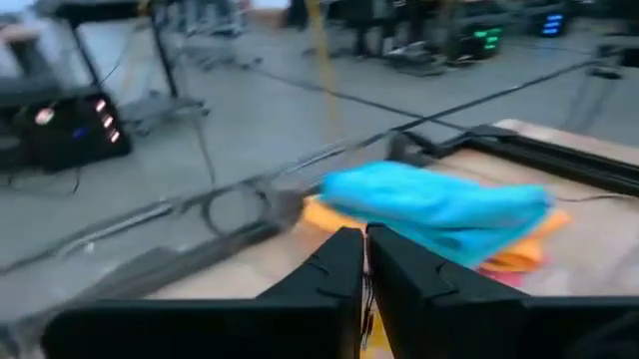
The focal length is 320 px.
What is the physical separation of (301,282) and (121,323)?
37 mm

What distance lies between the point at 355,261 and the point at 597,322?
47 mm

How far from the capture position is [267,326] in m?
0.034

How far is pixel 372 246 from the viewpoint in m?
0.088

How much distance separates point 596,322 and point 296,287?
47 mm

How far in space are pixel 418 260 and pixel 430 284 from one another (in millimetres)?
12

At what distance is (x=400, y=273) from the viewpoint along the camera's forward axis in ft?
0.221

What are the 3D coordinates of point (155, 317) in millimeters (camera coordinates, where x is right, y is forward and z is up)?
(-18, 34, -14)

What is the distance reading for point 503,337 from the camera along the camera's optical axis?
1.33 inches

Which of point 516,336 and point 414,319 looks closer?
point 516,336

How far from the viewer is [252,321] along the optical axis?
0.034 m

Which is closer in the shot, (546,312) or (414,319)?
(546,312)

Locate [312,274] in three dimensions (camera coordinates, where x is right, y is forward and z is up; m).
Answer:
(-0.002, 0.068, -0.019)

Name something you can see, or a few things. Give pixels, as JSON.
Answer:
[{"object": "orange-yellow ring", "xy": [370, 334]}]

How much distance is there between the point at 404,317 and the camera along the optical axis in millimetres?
65

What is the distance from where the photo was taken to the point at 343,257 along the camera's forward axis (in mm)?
76

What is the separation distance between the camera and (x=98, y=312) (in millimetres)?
35
